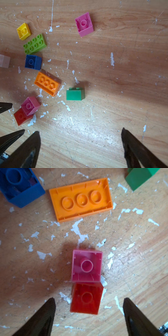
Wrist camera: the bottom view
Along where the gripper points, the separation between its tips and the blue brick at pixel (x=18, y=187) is 4.0 cm.
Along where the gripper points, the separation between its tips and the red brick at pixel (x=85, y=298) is 1.1 cm.
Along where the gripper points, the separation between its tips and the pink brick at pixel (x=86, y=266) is 2.3 cm.
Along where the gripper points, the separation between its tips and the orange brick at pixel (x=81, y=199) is 5.5 cm.
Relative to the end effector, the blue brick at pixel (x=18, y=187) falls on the left.
